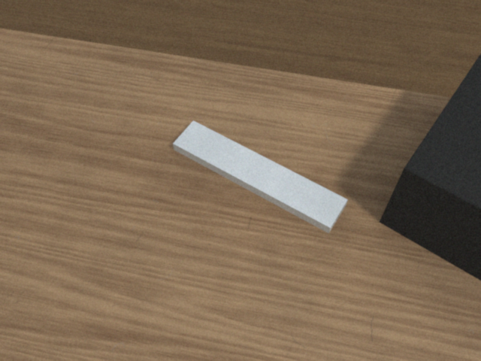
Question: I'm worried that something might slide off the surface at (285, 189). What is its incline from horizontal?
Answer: 0°.

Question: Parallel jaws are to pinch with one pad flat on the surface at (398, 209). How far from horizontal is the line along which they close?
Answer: 0°.

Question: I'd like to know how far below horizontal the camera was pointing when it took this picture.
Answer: 57°.

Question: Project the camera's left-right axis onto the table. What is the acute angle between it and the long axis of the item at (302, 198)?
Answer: 33°.

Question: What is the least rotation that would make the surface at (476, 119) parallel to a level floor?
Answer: 0°.

